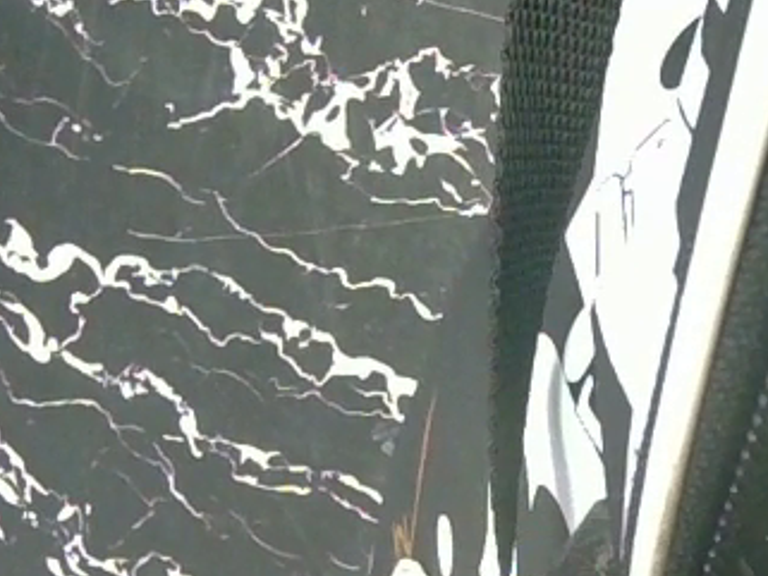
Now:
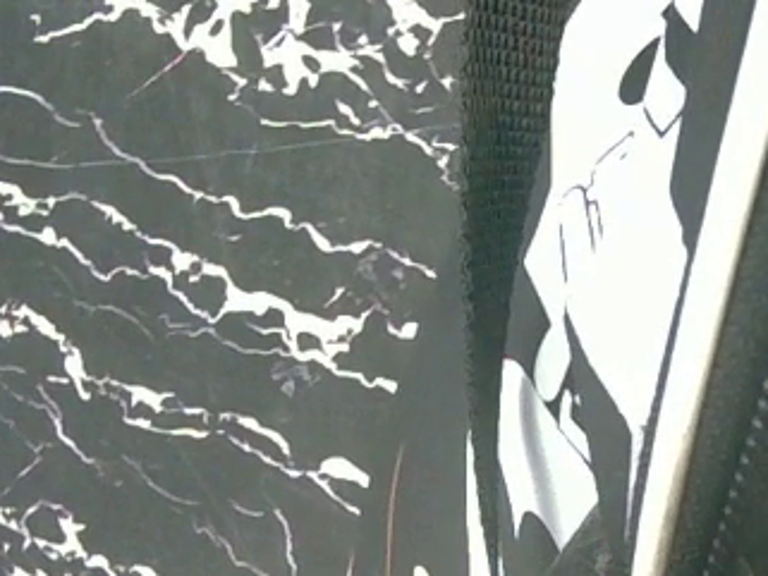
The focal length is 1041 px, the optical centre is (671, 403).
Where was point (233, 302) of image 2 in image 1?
[338, 366]
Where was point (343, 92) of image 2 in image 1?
[447, 171]
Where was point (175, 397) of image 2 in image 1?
[281, 456]
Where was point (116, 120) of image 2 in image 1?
[237, 198]
